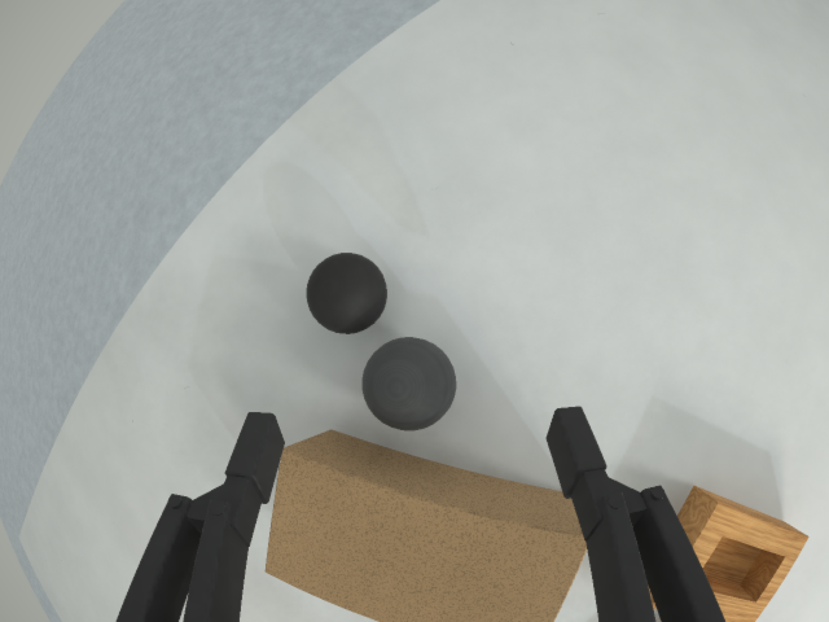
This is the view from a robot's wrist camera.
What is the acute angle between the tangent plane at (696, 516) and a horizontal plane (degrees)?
90
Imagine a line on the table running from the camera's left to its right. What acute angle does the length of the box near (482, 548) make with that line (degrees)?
13
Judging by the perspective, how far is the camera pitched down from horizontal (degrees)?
75
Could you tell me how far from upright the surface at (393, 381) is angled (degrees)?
82
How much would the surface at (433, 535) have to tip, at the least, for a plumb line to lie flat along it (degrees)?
90
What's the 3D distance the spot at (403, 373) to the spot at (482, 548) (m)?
0.08
